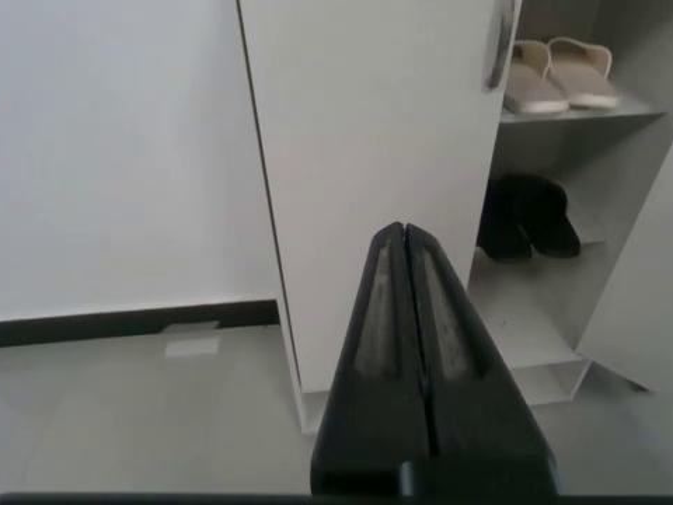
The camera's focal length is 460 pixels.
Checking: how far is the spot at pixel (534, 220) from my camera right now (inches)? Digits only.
27.5

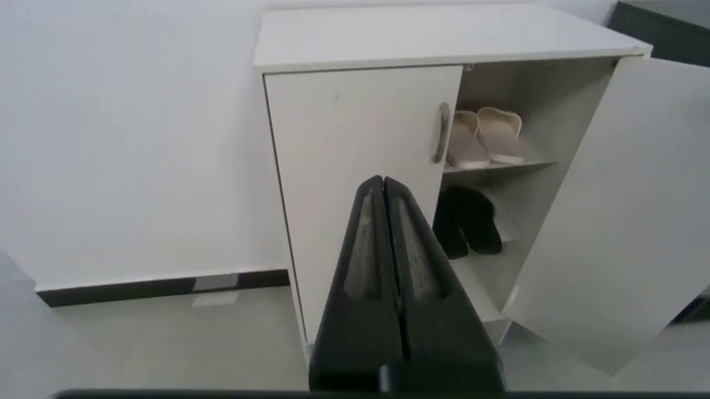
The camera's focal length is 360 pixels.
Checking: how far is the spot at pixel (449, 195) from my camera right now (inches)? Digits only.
34.4

